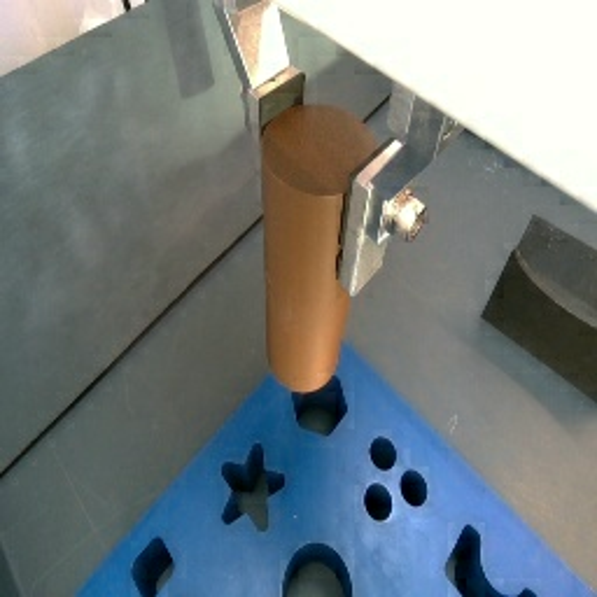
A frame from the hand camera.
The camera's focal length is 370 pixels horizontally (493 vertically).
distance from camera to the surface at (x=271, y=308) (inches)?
~6.5 inches.
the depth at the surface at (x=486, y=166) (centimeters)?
~49.2 centimeters.
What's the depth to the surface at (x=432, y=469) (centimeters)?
~25.5 centimeters.
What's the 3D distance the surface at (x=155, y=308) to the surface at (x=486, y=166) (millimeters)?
~445 millimeters.
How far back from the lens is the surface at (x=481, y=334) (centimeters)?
~36.6 centimeters.
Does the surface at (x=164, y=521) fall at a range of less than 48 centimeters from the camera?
Yes.
